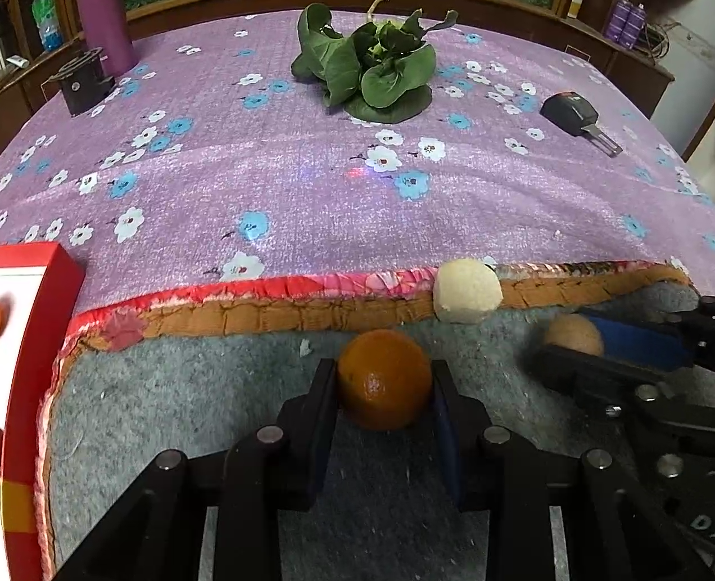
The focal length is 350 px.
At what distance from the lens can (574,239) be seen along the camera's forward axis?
174mm

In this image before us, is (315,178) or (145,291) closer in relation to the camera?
(145,291)

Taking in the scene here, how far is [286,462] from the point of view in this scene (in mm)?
74

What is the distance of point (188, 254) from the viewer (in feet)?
0.54

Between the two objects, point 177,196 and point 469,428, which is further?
point 177,196

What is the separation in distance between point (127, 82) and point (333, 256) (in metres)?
0.37

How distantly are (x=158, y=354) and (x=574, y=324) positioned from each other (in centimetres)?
16.6

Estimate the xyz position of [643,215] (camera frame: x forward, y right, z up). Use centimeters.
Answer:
(20.1, 22.7, 5.9)

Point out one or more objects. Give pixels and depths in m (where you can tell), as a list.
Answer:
- white floor [18, 300]
- small black block [81, 82]
- pale cream foam-like chunk [466, 291]: 0.129 m
- tall purple flask [101, 1]
- round orange fruit [385, 378]: 0.099 m
- grey felt underlay [208, 395]: 0.120 m

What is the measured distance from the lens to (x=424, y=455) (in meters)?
0.12

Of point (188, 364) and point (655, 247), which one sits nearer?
point (188, 364)

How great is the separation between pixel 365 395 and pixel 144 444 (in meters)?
0.09

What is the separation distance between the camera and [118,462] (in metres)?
0.10

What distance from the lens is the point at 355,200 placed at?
183 mm

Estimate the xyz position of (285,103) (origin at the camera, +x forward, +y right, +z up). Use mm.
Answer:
(244, -60, 148)

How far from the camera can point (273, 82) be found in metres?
0.27

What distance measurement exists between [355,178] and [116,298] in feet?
0.49

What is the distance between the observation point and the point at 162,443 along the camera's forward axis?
109mm
